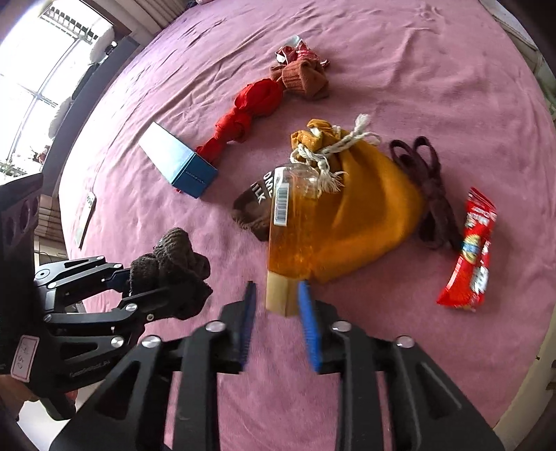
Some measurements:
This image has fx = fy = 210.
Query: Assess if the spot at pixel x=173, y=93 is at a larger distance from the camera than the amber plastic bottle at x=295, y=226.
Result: yes
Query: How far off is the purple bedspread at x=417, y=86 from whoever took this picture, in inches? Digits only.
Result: 6.9
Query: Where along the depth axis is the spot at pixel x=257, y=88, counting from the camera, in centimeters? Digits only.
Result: 20.6
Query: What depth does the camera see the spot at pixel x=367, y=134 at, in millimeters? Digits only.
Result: 153
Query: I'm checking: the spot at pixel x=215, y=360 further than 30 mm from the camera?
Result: yes
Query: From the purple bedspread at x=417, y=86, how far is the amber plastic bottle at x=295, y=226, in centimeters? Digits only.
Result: 23.9
